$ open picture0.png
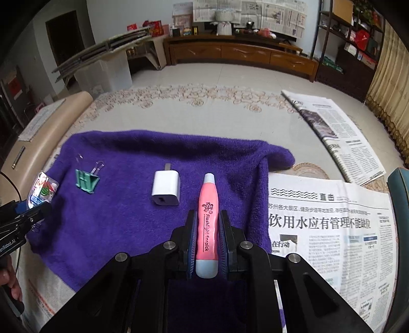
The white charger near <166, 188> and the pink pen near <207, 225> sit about six centimetres from each other.
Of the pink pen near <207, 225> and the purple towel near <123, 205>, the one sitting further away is the purple towel.
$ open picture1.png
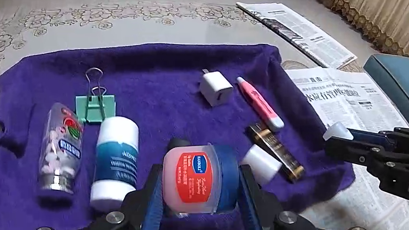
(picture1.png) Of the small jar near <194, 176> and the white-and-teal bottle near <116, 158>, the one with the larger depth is the white-and-teal bottle.
